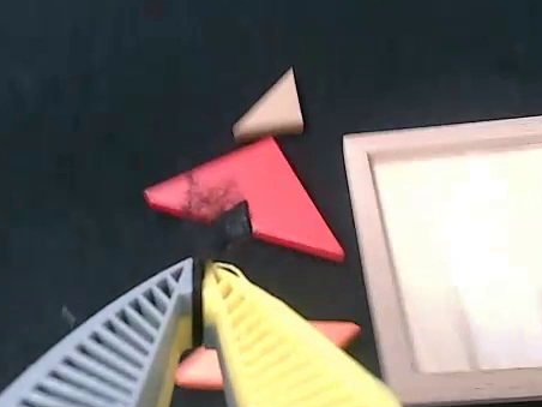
Query: the depth at the point at (x=471, y=402)? Report lengths in centimeters.
Result: Roughly 21.0 centimeters from the viewpoint.
Query: Tell me the distance from the viewpoint to the point at (x=284, y=232). Report lengths in centimeters.
Result: Estimated at 24.9 centimeters.
Query: what is distance of the point at (x=2, y=126) to the camera
Report lengths in centimeters.
Result: It's about 29.9 centimeters away.
Query: I'd like to know the distance between the point at (x=71, y=385) and the point at (x=2, y=126). Report lengths in centimeters.
Result: Straight line: 25.5 centimeters.
Query: Pick the nearer of the point at (x=126, y=281) and the point at (x=71, y=385).
Result: Should be the point at (x=71, y=385).
Query: Need to know the nearer one: the point at (x=467, y=129) or the point at (x=46, y=3).
Result: The closer one is the point at (x=467, y=129).
Query: The point at (x=471, y=402) to the point at (x=467, y=129), how far? Report lengths in centimeters.
Result: They're about 12.2 centimeters apart.
Query: So how far is the point at (x=126, y=281) from the point at (x=46, y=3)? Report lengths in centimeters.
Result: I get 21.3 centimeters.
